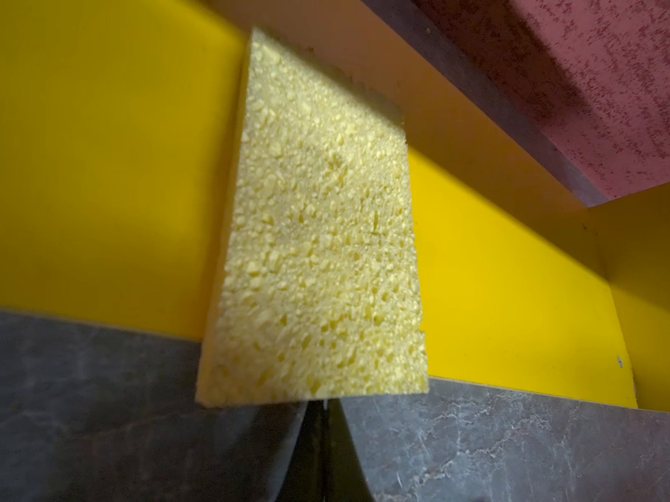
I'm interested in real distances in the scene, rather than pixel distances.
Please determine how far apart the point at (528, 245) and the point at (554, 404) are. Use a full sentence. Measured point to point, the point at (528, 245) and the point at (554, 404) are 10.8 centimeters apart.
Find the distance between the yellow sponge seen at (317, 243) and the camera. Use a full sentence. The yellow sponge seen at (317, 243) sits 9.1 centimeters from the camera.
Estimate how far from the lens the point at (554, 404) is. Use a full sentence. Along the camera's viewing axis, the point at (554, 404) is 20.8 centimeters out.
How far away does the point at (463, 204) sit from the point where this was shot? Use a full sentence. From where the picture was taken, the point at (463, 204) is about 18.0 centimeters away.
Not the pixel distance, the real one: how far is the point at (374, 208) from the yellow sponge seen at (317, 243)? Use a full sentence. The yellow sponge seen at (317, 243) lies at a distance from the point at (374, 208) of about 3.1 centimeters.
